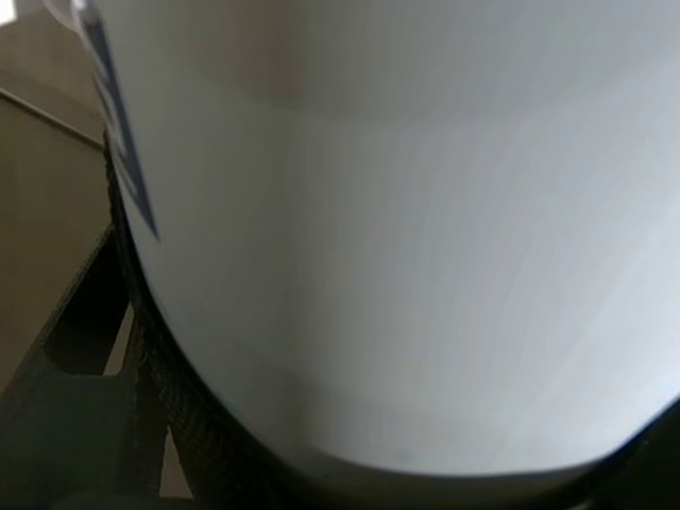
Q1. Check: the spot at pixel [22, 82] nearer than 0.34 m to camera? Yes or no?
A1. no

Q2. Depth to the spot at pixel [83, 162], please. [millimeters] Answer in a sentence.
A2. From where the picture was taken, the spot at pixel [83, 162] is about 753 mm away.

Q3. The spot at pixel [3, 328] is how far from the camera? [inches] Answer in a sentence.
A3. Relative to the camera, the spot at pixel [3, 328] sits at a depth of 41.1 in.

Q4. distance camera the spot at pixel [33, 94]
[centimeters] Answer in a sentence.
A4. The spot at pixel [33, 94] has a depth from the camera of 71.2 cm.

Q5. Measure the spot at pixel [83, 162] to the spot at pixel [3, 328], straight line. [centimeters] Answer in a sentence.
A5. distance from the spot at pixel [83, 162] to the spot at pixel [3, 328] is roughly 44.0 cm

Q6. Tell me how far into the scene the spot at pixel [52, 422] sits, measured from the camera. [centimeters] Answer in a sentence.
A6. Along the camera's viewing axis, the spot at pixel [52, 422] is 7.5 cm out.

